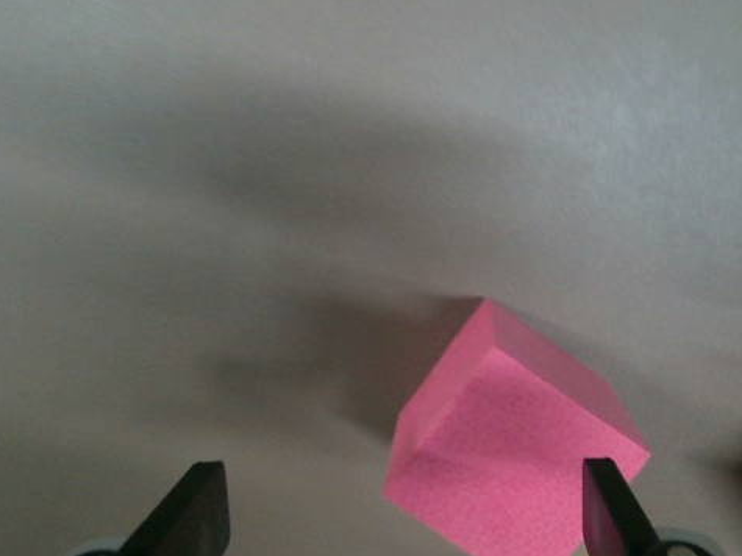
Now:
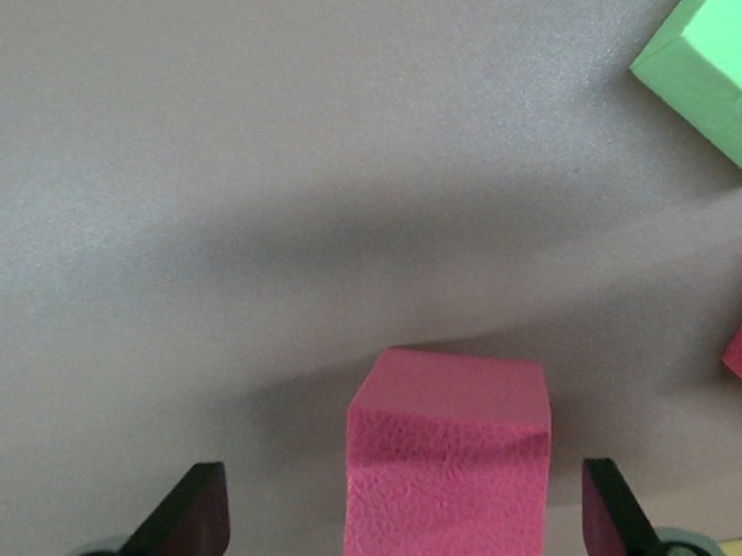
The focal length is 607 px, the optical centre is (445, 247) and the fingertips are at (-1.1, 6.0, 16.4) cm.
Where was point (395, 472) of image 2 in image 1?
[499, 421]
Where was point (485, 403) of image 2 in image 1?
[589, 399]
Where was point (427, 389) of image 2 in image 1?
[541, 361]
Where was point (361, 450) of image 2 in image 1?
[482, 388]
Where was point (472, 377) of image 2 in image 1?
[567, 367]
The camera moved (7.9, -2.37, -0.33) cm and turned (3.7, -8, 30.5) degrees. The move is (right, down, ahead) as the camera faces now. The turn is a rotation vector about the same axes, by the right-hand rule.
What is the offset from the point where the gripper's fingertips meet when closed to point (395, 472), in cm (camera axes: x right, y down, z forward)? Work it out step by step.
Same point in image 1: (499, 421)
Lens distortion: small
With the camera's turn undone = (499, 421) rotated by (-3.7, 8, -30.5) degrees = (681, 392)
Disparity in x = 681 - 395 = 286 px
Pixels from centre = 681 - 445 = 236 px
Depth = (focal length * move right - pixels from centre * move ahead) / disparity = (607 * 7.9 - 236 * (-0.33)) / 286 = (4795.3 - (-77.88)) / 286 = 4873.18 / 286 = 17.0 cm
Right of the camera = (x - centre x) * depth / focal length = (395 - 445) * 17.0 / 607 = -1.4 cm
Down from the camera = (y - centre y) * depth / focal length = (472 - 247) * 17.0 / 607 = 6.3 cm
From the fingertips = (right, down, depth) - fingertips = (-1.4, 6.3, 17.0) - (-1.1, 6.0, 16.4) = (-0.3, 0.3, 0.6) cm
Is that point where the fingertips would close? maybe
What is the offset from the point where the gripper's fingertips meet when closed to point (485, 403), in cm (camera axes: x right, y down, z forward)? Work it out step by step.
Same point in image 1: (589, 399)
Lens distortion: small
With the camera's turn undone = (589, 399) rotated by (-3.7, 8, -30.5) degrees = (754, 324)
Disparity in x = 754 - 485 = 269 px
Pixels from centre = 754 - 445 = 309 px
Depth = (focal length * move right - pixels from centre * move ahead) / disparity = (607 * 7.9 - 309 * (-0.33)) / 269 = (4795.3 - (-101.97)) / 269 = 4897.27 / 269 = 18.2 cm
Right of the camera = (x - centre x) * depth / focal length = (485 - 445) * 18.2 / 607 = 1.2 cm
Down from the camera = (y - centre y) * depth / focal length = (403 - 247) * 18.2 / 607 = 4.7 cm
From the fingertips = (right, down, depth) - fingertips = (1.2, 4.7, 18.2) - (-1.1, 6.0, 16.4) = (2.3, -1.3, 1.8) cm
Is that point where the fingertips would close? no
